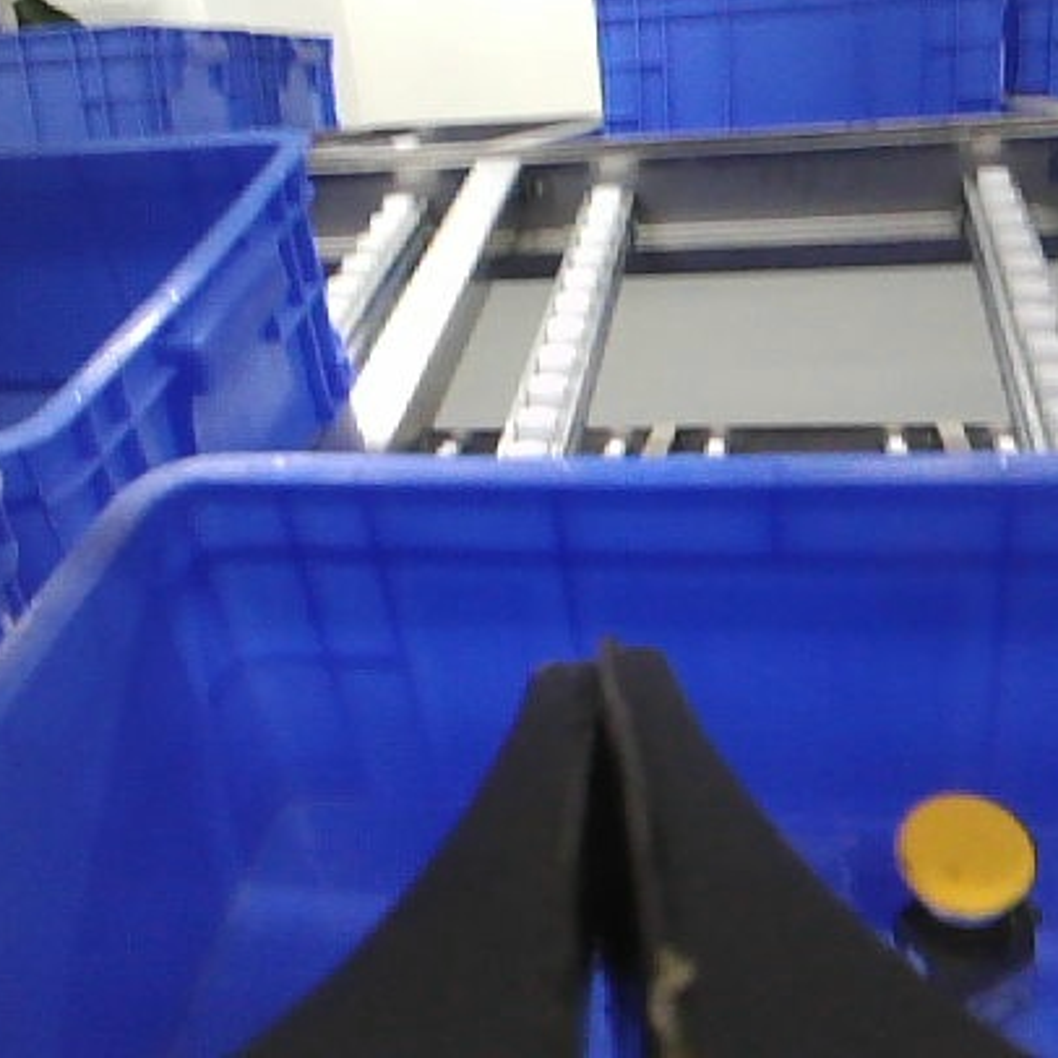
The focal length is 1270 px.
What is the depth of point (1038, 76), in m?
1.532
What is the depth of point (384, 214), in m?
1.010
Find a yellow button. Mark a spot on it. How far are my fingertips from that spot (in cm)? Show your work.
Where the fingertips would meet: pixel (601, 751), depth ≈ 11.7 cm
Yellow button: pixel (962, 848), depth ≈ 36.1 cm
Ahead = object depth − fingertip depth = 36.1 − 11.7 = 24.4 cm
Right of the fingertips ≈ 10.3 cm
Down from the fingertips ≈ 9.3 cm
Distance = √(ahead² + right² + down²) = √(24.4² + 10.3² + 9.3²) = 28.1 cm
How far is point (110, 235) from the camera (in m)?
0.739
